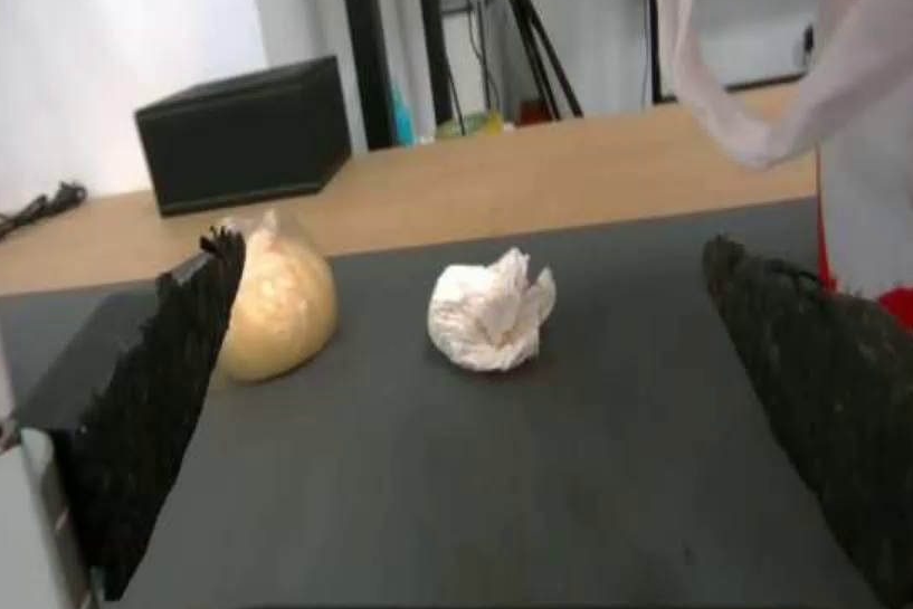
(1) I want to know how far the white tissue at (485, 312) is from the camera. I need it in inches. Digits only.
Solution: 10.4
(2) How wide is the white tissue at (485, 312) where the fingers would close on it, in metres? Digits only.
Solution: 0.056
